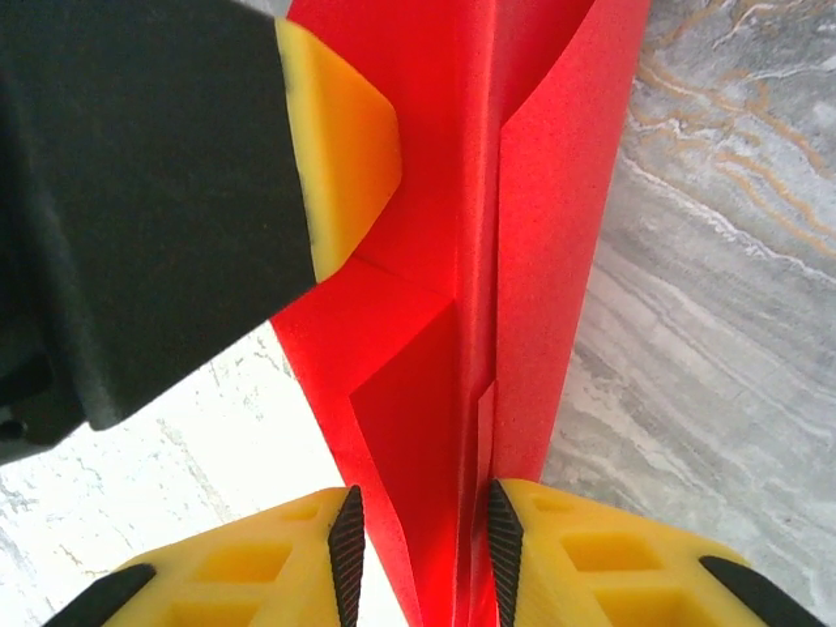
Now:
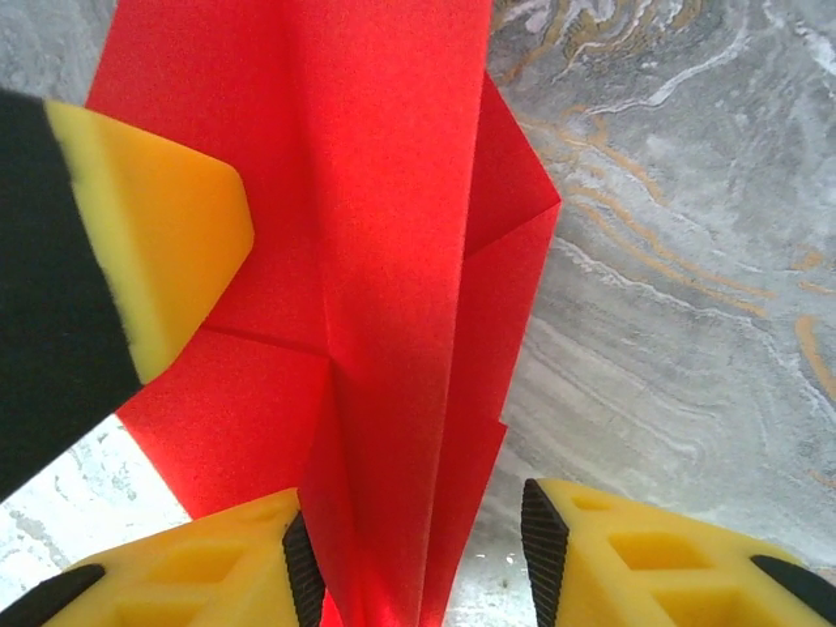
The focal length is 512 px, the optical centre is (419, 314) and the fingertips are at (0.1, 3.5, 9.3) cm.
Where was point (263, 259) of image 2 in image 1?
[406, 197]
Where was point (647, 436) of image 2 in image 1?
[777, 415]
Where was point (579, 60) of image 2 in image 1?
[746, 23]
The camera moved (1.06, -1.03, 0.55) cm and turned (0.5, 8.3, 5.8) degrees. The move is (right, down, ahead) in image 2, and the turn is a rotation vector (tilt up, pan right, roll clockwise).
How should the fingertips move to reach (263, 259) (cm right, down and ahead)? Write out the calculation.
Match in image 1: (406, 197)
Lens distortion: small
Without the rotation = (406, 197) rotated by (-0.5, -8.3, -5.8) degrees = (319, 206)
Shift in x = 319 - 263 = 56 px
Pixels from centre = 319 - 419 = -100 px
Depth = (focal length * move right - pixels from centre * move ahead) / shift = (512 * 1.06 - (-100) * 0.55) / 56 = (542.72 - (-55)) / 56 = 597.72 / 56 = 10.7 cm
Right of the camera = (x - centre x) * depth / focal length = (263 - 419) * 10.7 / 512 = -3.3 cm
Down from the camera = (y - centre y) * depth / focal length = (259 - 314) * 10.7 / 512 = -1.1 cm
From the fingertips = (right, down, depth) - fingertips = (-3.3, -1.1, 10.7) - (0.1, 3.5, 9.3) = (-3.4, -4.6, 1.4) cm
Between the fingers? no
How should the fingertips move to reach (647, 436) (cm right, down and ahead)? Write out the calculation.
Match in image 1: (777, 415)
Lens distortion: small
Without the rotation = (777, 415) rotated by (-0.5, -8.3, -5.8) degrees = (684, 381)
Shift in y = 381 - 436 = -55 px
Pixels from centre = 381 - 314 = 67 px
Depth = (focal length * move down - pixels from centre * move ahead) / shift = (512 * (-1.03) - 67 * 0.55) / (-55) = (-527.36 - 36.85) / (-55) = -564.21 / (-55) = 10.3 cm
Right of the camera = (x - centre x) * depth / focal length = (647 - 419) * 10.3 / 512 = 4.6 cm
Down from the camera = (y - centre y) * depth / focal length = (436 - 314) * 10.3 / 512 = 2.5 cm
From the fingertips = (right, down, depth) - fingertips = (4.6, 2.5, 10.3) - (0.1, 3.5, 9.3) = (4.5, -1.0, 1.0) cm
Between the fingers? maybe
